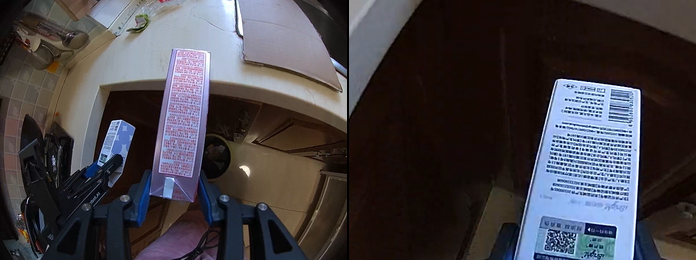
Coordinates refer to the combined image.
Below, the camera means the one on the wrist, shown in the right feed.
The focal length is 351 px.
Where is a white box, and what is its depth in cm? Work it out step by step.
Pixel: (584, 192)
Edge pixels: (520, 225), (634, 239)
Size in the image = √((634 - 520)² + (239 - 225)²) = 115 px
Actual size ≈ 3.4 cm
Distance = focal length · actual size / size in the image = 351 · 3.4 / 115 = 10.4 cm
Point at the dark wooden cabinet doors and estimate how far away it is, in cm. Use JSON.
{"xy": [434, 113], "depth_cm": 33.4}
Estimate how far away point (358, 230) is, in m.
0.24
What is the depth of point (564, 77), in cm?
31.2
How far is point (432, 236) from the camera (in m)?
0.46
